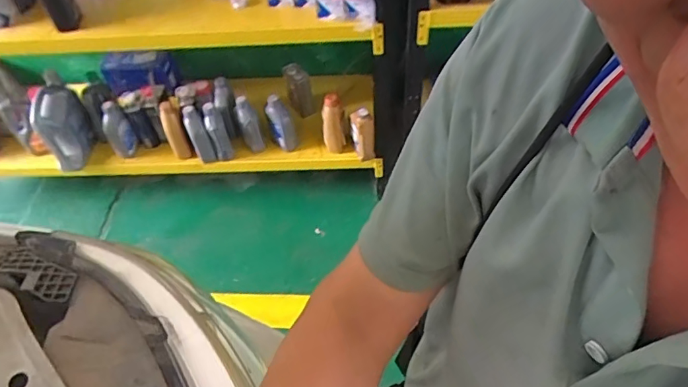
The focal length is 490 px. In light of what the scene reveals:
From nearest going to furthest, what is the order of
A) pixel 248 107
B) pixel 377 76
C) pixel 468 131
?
pixel 468 131 < pixel 377 76 < pixel 248 107

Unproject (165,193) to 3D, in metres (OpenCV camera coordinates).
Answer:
(-0.705, 0.001, 1.917)

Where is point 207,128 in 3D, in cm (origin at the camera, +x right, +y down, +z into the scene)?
(-47.0, -22.4, 167.2)

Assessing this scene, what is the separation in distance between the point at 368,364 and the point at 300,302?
1.299 meters

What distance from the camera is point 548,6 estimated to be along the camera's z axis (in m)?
0.274

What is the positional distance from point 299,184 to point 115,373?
132.3 cm

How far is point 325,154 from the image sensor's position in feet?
5.821

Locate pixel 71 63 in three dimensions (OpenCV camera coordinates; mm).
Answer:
(-980, -469, 1747)

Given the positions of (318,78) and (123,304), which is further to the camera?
(318,78)

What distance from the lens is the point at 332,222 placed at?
1824 millimetres

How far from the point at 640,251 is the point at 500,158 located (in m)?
0.093

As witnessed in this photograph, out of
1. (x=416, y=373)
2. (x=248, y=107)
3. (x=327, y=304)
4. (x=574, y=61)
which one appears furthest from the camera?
(x=248, y=107)

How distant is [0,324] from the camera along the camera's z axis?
54.7 cm

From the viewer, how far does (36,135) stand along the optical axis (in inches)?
68.60

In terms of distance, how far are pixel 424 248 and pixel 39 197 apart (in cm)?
220.5

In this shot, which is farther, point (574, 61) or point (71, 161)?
point (71, 161)

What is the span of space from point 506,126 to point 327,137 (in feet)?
4.699

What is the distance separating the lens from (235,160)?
1.804 m

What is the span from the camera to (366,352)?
0.385 metres

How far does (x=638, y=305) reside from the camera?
206mm

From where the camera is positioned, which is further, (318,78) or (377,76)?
(318,78)

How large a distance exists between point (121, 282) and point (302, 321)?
1.023 ft

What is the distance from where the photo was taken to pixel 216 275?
1776 millimetres
